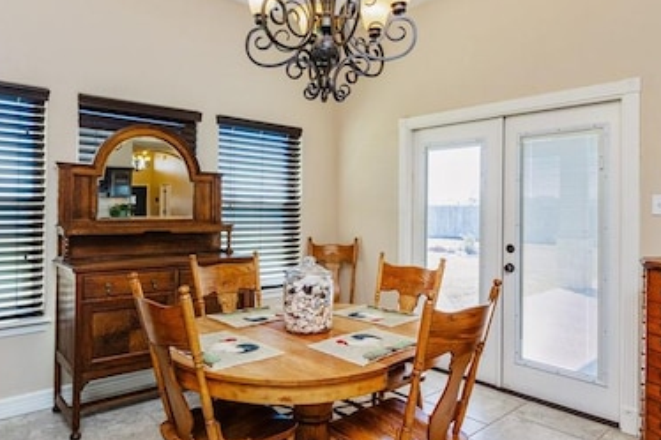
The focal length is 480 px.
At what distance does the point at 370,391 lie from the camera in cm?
183

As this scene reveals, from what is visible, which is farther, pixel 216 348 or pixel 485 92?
pixel 485 92

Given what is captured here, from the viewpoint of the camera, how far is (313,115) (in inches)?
180

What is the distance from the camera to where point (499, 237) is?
361 cm

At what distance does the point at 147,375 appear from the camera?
3.64 metres

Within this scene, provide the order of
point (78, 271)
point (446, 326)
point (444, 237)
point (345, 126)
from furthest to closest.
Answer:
point (345, 126), point (444, 237), point (78, 271), point (446, 326)

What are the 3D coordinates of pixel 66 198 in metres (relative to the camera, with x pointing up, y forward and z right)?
(0.14, 3.03, -1.68)

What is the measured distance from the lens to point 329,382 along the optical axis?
1.72m

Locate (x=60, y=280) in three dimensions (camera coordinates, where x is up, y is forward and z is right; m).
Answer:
(-0.38, 3.06, -1.73)

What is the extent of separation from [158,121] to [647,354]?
3407 mm

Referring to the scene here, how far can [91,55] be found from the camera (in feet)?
10.7

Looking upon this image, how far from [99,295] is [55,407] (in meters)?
0.92

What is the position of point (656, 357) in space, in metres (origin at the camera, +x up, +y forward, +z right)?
(-0.68, 2.45, 1.61)

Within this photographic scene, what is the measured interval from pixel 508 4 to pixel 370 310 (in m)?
2.44

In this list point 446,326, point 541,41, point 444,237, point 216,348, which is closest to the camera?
point 446,326

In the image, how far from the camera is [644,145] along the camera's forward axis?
2896mm

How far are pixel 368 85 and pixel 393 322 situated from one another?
106 inches

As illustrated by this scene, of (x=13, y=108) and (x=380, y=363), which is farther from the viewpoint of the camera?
(x=13, y=108)

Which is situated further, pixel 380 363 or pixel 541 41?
pixel 541 41

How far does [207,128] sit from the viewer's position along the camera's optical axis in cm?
385

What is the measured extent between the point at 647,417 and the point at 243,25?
12.7 ft

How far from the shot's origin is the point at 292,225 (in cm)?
446

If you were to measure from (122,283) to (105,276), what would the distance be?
0.36 feet
